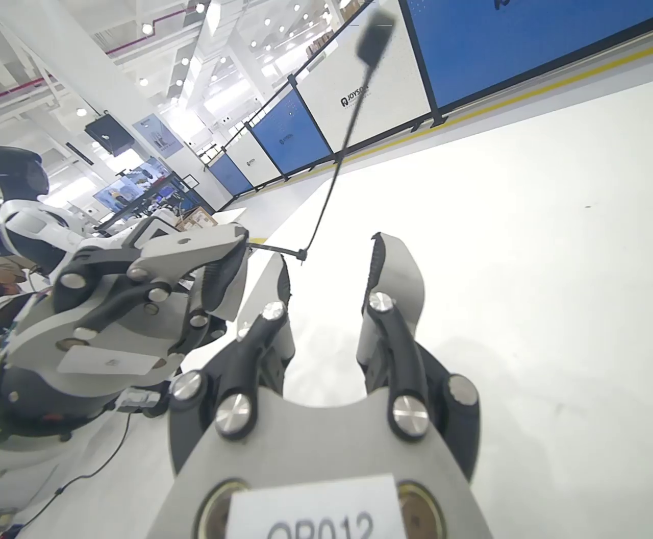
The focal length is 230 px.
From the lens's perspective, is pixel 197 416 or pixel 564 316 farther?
pixel 564 316

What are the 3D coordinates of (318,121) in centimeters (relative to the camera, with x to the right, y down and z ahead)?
(-23.9, -131.9, 227.2)

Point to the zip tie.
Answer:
[335,163]

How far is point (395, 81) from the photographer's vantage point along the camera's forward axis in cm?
175.2

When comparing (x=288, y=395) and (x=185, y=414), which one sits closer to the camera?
(x=185, y=414)

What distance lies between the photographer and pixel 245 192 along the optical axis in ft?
12.825

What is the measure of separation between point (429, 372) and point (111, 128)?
13.070 ft

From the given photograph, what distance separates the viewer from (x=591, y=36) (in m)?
1.246

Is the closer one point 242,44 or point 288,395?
point 288,395

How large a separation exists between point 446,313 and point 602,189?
0.181 metres

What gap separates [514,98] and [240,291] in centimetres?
216.3

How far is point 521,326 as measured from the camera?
171 mm

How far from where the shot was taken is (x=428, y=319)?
0.701 ft

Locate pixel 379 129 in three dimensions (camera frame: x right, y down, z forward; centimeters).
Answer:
(34.3, -113.5, 208.3)

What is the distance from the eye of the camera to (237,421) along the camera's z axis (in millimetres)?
56

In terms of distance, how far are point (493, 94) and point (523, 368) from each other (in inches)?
85.01

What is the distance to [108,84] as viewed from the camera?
245.2 centimetres

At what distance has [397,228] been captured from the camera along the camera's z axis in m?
0.333
